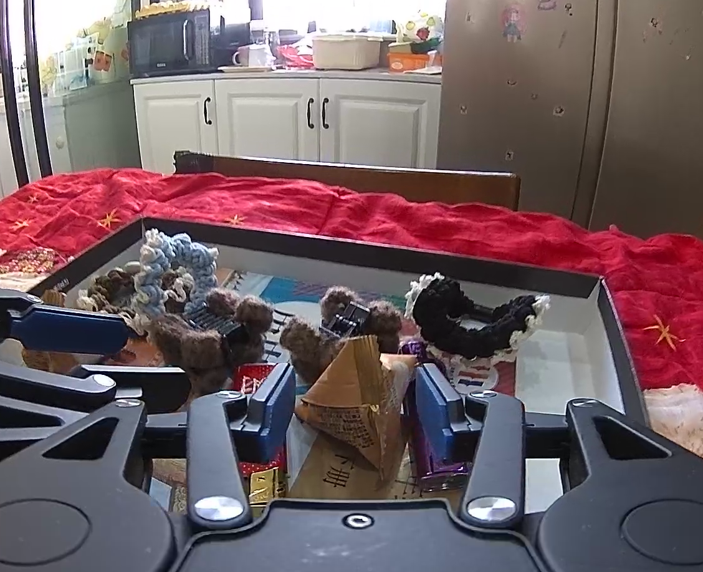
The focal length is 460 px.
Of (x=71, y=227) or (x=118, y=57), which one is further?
(x=118, y=57)

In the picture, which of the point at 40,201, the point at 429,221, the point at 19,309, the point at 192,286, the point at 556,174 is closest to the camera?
the point at 19,309

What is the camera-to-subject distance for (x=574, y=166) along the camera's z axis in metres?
1.089

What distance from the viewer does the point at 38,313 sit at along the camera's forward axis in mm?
151

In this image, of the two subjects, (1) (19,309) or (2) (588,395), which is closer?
(1) (19,309)

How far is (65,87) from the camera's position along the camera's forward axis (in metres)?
1.553

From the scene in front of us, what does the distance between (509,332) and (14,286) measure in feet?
1.163

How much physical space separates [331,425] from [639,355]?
188mm

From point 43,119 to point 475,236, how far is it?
1.783 m

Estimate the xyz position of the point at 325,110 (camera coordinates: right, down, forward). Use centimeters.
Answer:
(-9.4, -62.7, 157.8)

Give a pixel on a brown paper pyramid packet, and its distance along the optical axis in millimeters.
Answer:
[354,405], 164 millimeters

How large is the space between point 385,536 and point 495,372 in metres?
0.184

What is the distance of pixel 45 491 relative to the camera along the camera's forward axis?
2.06 inches

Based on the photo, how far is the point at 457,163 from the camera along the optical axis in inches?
46.87

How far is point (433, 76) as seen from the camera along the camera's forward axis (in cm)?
142.4

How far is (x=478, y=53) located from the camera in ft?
3.384

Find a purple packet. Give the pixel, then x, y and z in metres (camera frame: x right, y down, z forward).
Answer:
[439,475], at (0.033, 0.071, 0.162)

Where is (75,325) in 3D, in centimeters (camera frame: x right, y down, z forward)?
(-10.9, 1.7, 15.9)

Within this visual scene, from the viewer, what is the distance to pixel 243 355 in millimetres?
219
